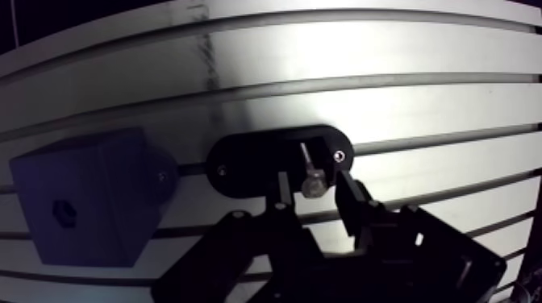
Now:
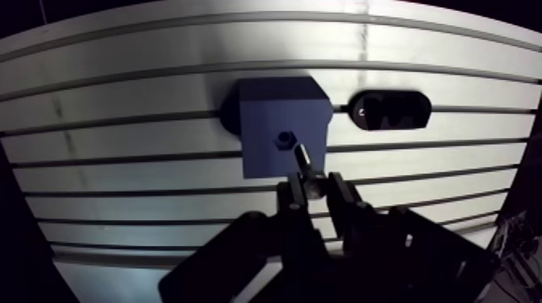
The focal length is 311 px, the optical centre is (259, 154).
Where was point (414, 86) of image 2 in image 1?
[316, 117]
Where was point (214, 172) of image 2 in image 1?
hidden
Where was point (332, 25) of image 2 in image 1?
[158, 46]
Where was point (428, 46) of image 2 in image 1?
[326, 47]
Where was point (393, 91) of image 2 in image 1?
[276, 130]
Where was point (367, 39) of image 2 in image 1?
[213, 55]
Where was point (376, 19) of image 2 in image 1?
[224, 25]
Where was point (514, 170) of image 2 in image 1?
[530, 219]
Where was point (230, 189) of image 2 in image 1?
[91, 281]
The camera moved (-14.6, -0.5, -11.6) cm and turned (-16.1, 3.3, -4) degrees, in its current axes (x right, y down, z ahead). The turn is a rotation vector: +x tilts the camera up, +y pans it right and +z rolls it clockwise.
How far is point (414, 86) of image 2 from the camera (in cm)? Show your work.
Same point in image 1: (316, 117)
Lens distortion: too large to triangulate
Depth by eye ≈ 31.7 cm
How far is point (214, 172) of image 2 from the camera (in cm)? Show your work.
Same point in image 1: hidden, so can't triangulate
Depth by eye ≈ 35.9 cm
